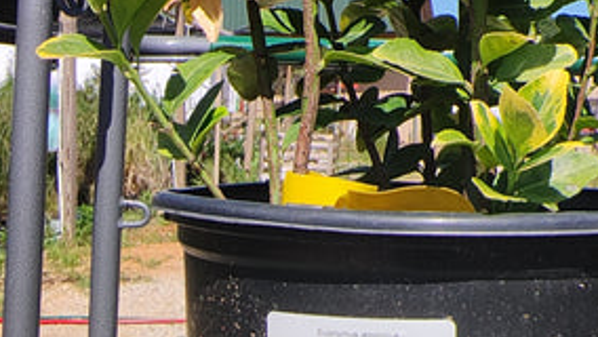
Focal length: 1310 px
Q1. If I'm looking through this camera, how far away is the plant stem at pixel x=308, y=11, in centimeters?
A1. Close to 67.2 centimeters.

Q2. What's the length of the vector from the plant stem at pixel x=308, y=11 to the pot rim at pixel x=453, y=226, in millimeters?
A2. It comes to 176 millimeters.

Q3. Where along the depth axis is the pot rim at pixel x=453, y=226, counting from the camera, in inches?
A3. The depth is 21.3 inches.

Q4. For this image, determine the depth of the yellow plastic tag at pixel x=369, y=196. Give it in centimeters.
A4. 63.7 centimeters or so.

